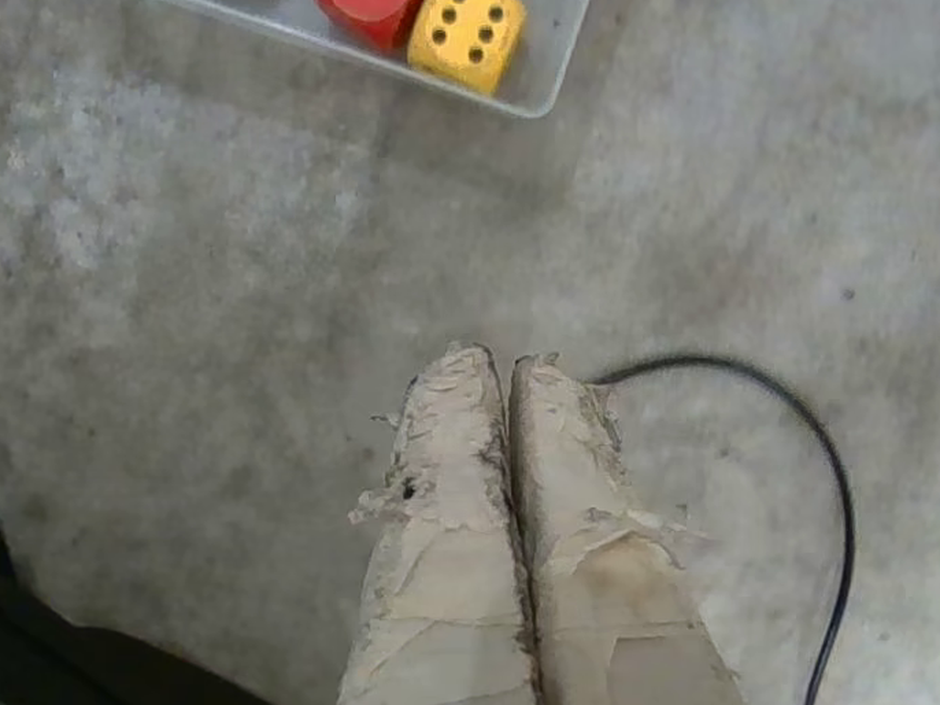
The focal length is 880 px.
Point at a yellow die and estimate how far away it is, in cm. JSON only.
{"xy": [469, 15], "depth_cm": 43.6}
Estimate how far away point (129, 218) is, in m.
0.51
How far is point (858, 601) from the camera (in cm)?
54.4
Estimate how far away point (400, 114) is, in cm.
49.6
